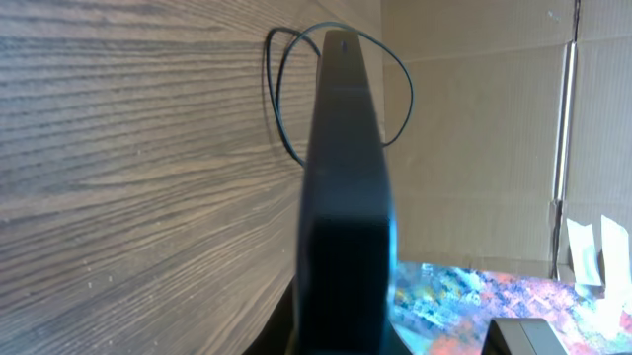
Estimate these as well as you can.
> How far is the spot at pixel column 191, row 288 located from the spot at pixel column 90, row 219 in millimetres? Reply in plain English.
My estimate is 109 millimeters.
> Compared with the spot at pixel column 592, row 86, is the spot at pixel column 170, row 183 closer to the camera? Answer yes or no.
yes
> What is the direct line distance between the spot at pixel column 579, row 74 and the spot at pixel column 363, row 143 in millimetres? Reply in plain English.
About 937 millimeters, straight-line.
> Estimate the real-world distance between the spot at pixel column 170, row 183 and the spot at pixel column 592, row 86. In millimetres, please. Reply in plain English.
I get 925 millimeters.
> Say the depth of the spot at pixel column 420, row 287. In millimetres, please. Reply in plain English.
Maybe 1024 millimeters.
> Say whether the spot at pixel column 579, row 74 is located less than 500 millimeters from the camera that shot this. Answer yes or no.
no
